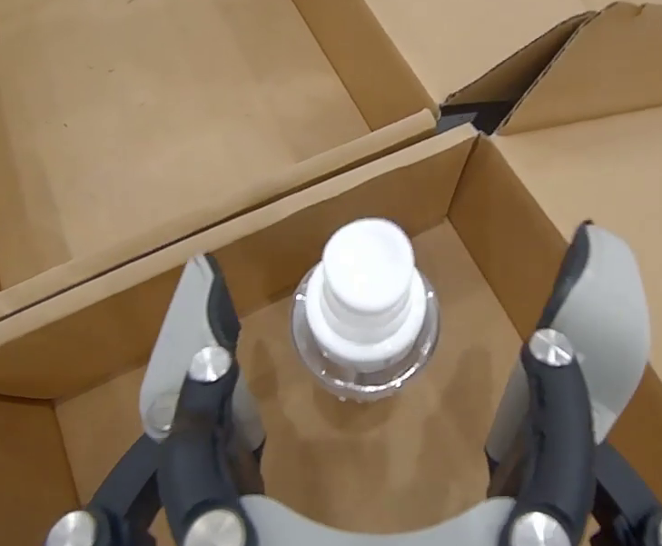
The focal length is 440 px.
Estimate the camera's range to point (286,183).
16.3 cm

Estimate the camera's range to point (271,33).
26.9 cm

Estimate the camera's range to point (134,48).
27.2 cm

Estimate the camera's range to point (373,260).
7.2 cm

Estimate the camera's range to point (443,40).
18.6 cm

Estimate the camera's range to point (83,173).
24.8 cm

